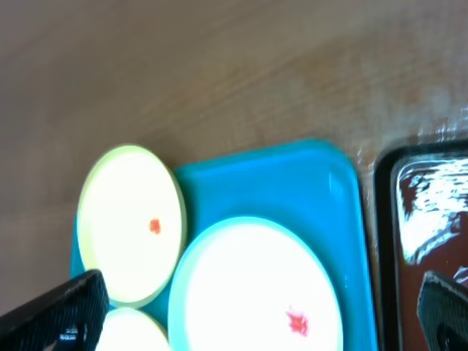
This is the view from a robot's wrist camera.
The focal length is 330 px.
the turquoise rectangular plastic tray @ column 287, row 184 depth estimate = 0.325 metres.
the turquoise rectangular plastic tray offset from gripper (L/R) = Right: 0.025 metres.
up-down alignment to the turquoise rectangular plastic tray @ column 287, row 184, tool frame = Down: 0.078 metres.
